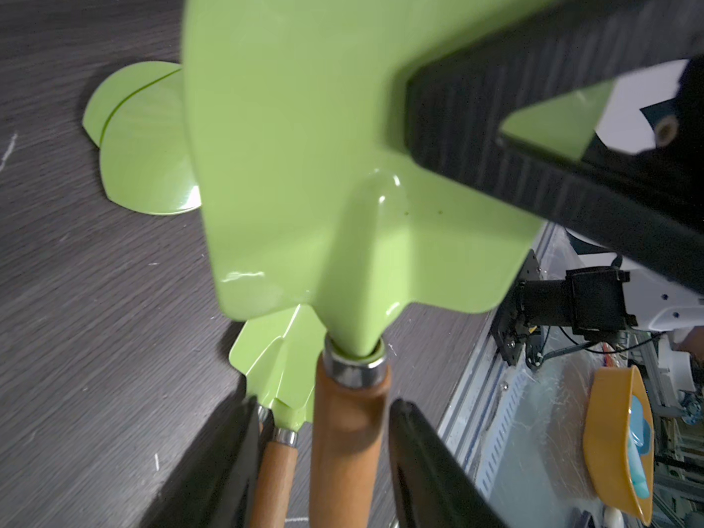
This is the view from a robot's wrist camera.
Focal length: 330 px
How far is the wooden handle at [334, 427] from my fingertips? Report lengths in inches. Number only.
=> 0.7
